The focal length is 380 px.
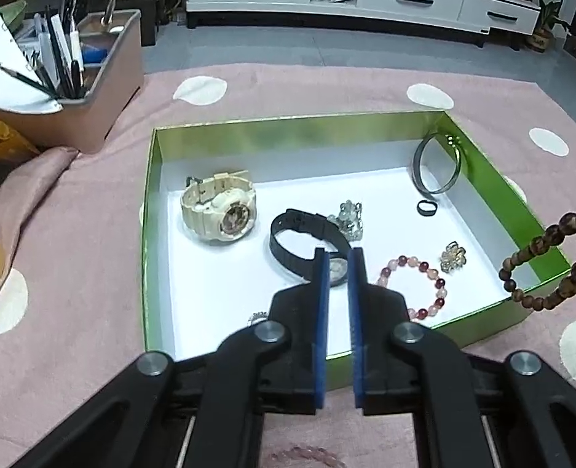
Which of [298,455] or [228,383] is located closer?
[228,383]

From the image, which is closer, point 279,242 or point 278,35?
point 279,242

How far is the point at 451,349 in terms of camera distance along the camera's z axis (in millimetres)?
75

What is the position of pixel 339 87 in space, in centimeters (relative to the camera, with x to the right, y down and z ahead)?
(6.9, -20.0, 48.5)

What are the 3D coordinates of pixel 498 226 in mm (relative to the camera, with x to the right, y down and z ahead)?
(178, -1, 288)

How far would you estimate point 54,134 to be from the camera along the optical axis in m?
0.337

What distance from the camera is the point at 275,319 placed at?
94 millimetres

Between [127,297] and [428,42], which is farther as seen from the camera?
[428,42]

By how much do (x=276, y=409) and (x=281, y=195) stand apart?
279 millimetres

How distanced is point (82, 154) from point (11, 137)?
8.7 centimetres

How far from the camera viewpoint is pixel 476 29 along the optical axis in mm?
1705

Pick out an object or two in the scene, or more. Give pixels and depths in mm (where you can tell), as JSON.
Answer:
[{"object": "pen holder", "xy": [90, 92], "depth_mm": 326}, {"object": "brown wooden bead bracelet", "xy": [539, 272]}, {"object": "red-pink bead bracelet", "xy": [413, 283]}, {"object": "green box", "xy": [238, 136], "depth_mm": 309}, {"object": "black watch", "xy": [302, 246]}, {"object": "dark bangle", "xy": [434, 163]}]

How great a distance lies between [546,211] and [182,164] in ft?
1.264

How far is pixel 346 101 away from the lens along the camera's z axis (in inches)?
18.25

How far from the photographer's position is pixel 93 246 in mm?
296

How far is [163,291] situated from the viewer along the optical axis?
251 millimetres

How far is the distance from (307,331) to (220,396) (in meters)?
0.028

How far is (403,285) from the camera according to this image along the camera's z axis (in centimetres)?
29.1
